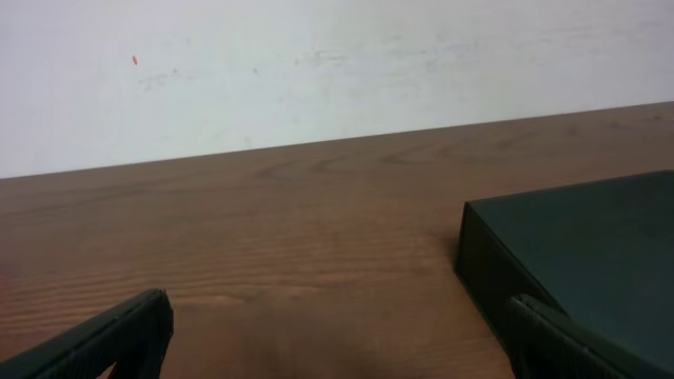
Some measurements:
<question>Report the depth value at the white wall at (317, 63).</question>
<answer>21.4 inches</answer>
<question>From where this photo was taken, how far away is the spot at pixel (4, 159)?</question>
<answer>22.3 inches</answer>
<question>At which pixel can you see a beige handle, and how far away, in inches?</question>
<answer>not found</answer>
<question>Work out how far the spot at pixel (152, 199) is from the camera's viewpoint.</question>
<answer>19.2 inches</answer>
